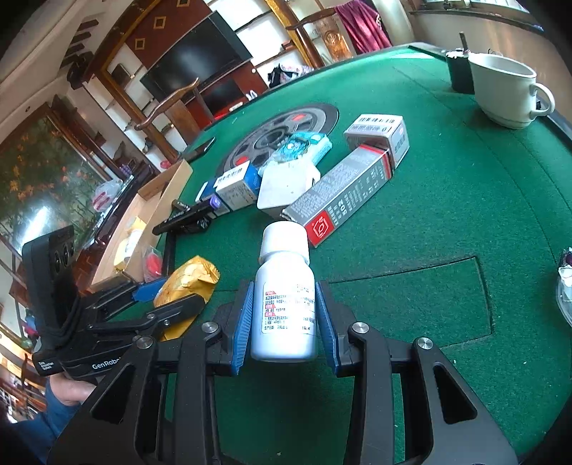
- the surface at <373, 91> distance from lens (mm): 276
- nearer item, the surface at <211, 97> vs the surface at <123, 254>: surface at <123, 254>
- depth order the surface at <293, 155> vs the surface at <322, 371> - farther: surface at <293, 155>
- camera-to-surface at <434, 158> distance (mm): 146
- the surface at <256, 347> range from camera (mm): 89
